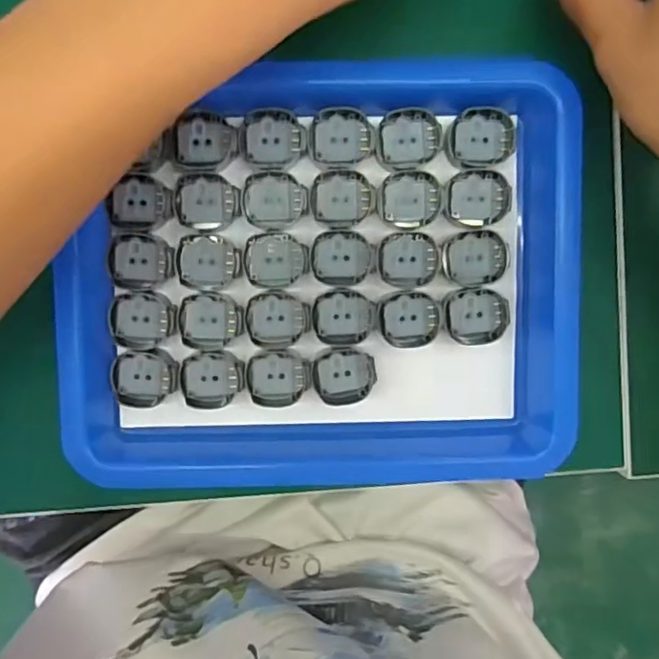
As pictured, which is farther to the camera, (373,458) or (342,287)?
(373,458)

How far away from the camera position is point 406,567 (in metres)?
0.348

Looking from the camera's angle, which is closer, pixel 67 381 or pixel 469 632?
pixel 67 381

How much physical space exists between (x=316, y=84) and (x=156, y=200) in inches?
3.37

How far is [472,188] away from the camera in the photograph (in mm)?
254

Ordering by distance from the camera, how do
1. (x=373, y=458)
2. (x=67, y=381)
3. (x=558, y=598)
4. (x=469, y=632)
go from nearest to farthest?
1. (x=67, y=381)
2. (x=373, y=458)
3. (x=469, y=632)
4. (x=558, y=598)

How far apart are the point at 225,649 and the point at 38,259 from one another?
0.194 metres

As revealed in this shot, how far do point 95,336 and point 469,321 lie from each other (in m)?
0.163

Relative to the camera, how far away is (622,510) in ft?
3.653

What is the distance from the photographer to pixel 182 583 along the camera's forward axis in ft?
0.991

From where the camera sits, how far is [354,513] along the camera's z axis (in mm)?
354

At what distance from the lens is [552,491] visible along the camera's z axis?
1.034 meters

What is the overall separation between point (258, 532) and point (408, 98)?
25.5cm

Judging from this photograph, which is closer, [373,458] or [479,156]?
[479,156]

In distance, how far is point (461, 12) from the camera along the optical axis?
10.39 inches

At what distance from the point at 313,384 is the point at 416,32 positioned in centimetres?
17.0

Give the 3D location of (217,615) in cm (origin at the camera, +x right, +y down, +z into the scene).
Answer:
(-5.3, 13.6, 28.6)

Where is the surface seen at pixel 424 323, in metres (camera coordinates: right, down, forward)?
(0.042, -0.003, 0.260)

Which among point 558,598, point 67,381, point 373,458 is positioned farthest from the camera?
point 558,598

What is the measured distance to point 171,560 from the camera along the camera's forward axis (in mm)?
310

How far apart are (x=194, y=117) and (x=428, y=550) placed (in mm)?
272

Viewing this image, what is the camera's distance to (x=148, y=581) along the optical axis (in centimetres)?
29.9

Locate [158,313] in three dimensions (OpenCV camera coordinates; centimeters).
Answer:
(-7.6, -0.8, 25.9)
